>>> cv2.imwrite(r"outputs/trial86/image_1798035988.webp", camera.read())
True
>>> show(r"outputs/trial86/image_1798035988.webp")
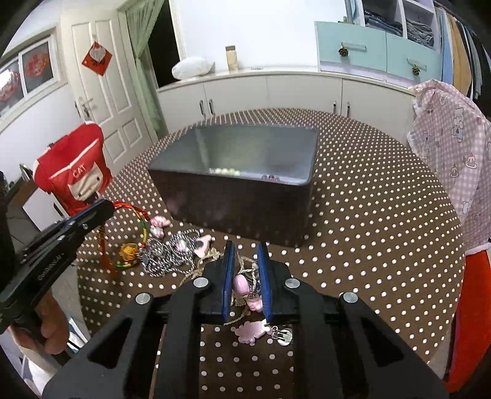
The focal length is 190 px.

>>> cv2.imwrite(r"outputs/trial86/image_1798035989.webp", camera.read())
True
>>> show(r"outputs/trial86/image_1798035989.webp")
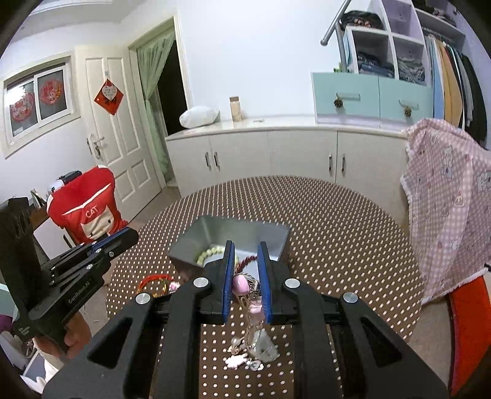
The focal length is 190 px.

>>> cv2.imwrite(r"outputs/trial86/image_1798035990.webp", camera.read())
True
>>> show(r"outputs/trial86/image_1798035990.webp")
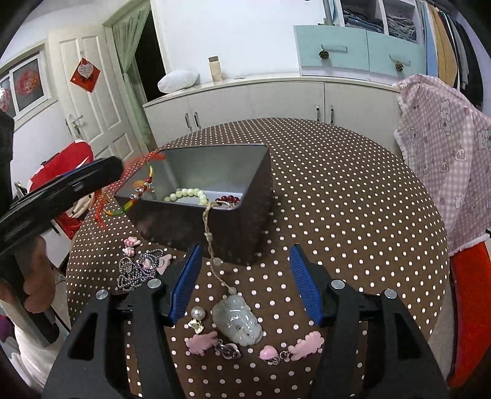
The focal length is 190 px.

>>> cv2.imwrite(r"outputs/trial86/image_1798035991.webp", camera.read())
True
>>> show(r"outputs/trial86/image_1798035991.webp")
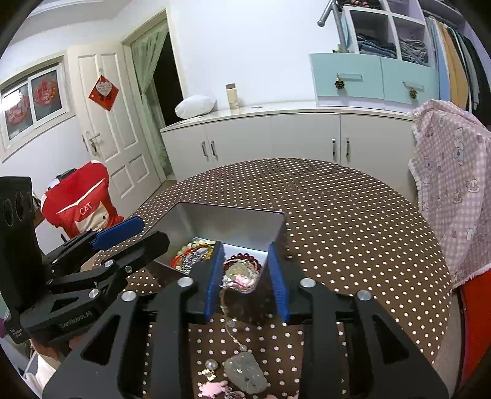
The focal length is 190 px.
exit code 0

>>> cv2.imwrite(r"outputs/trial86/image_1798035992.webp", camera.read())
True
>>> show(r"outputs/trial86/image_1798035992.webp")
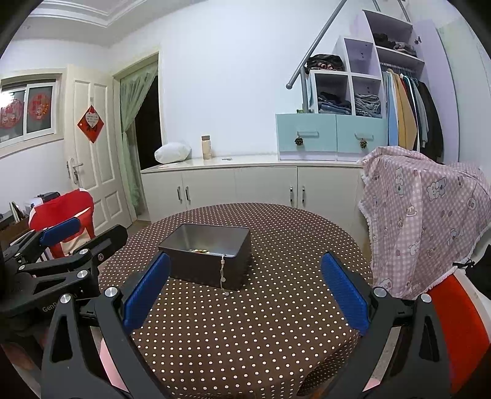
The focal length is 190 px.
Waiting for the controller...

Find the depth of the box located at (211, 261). 10.4 inches
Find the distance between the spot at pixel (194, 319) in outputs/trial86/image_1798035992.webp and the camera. 8.6 inches
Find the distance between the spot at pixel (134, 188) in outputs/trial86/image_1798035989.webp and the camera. 72.8 inches
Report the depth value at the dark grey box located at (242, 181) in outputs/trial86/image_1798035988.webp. 4.8 inches
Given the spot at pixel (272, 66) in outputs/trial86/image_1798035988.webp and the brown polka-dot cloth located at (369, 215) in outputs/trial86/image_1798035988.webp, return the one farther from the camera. The spot at pixel (272, 66) in outputs/trial86/image_1798035988.webp
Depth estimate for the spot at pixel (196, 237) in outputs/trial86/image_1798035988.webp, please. 6.8 inches
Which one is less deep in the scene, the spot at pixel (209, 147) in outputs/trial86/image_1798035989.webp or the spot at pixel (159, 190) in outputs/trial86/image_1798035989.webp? The spot at pixel (209, 147) in outputs/trial86/image_1798035989.webp
